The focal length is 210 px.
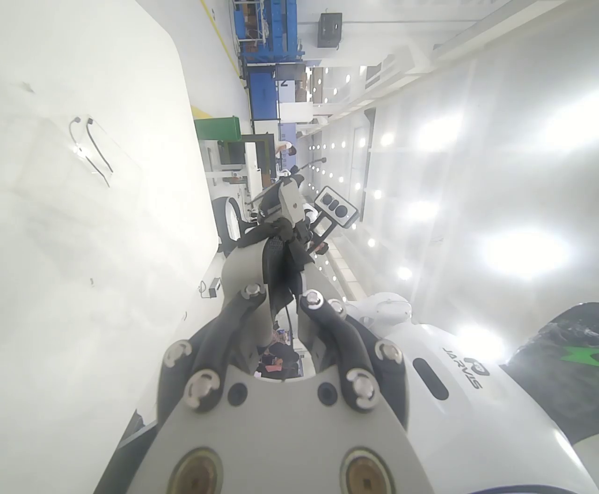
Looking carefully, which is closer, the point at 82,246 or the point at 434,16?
the point at 82,246

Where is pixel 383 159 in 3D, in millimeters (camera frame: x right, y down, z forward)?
(2527, -2268, 5499)

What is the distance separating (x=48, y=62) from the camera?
23.0cm

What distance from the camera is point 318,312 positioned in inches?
3.42

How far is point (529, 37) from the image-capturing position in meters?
2.922

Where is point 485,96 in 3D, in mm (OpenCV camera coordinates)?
(3231, -2434, 3417)

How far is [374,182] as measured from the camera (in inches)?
231.30

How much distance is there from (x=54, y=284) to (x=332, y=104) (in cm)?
752.6

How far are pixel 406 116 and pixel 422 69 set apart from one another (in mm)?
890

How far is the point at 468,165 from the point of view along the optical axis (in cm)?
369.2

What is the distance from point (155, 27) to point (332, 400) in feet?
2.359

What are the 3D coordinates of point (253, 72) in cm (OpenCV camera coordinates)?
(-82.5, -417.1, 503.3)

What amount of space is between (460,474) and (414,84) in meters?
6.285

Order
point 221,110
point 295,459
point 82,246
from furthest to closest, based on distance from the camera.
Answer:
point 221,110, point 82,246, point 295,459

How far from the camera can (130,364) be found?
12.39 inches

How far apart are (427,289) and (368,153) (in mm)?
3990

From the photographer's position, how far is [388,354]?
7.1 cm

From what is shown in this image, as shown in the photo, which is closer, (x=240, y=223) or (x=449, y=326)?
(x=240, y=223)

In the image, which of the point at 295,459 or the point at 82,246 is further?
the point at 82,246

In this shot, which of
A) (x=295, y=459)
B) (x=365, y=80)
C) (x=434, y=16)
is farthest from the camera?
(x=365, y=80)

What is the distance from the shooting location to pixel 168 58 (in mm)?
504

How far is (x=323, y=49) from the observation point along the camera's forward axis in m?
4.467

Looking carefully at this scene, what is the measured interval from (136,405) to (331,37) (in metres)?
6.015
